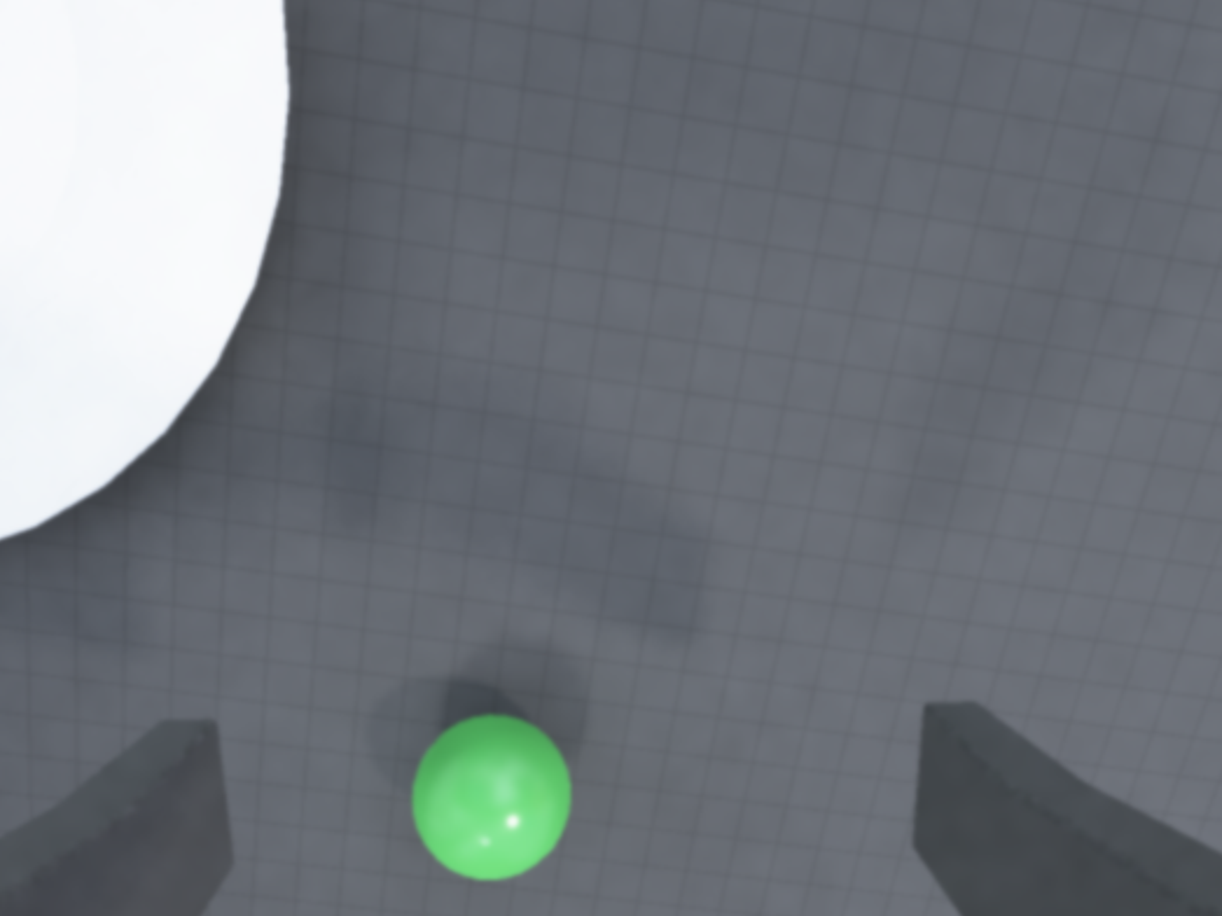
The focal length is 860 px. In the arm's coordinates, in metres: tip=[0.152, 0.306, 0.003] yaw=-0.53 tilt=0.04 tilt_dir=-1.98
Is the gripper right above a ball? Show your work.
Ball: at (491, 797)
Going straight down, the gripper lands at: (570, 645)
Gap right in the picture ~ -0.015 m
Gap up in the picture ~ -0.017 m
Picture right, in the arm's axes = (cos(yaw), sin(yaw)) = (cos(-0.53), sin(-0.53)) = (0.863, -0.506)
Picture up, in the arm's axes = (-sin(yaw), cos(yaw)) = (0.506, 0.863)
Move = gap right * picture right + gap up * picture up = -0.015 * (0.863, -0.506) + (-0.017) * (0.506, 0.863) = (-0.022, -0.007) m
Goal = tip + move = (0.152, 0.306) + (-0.022, -0.007) = (0.130, 0.299) m
Length of the move = sqrt((-0.022)**2 + (-0.007)**2) = 0.023 m
Lined up (within 0.02 m)? 0.023 >= 0.02, so no
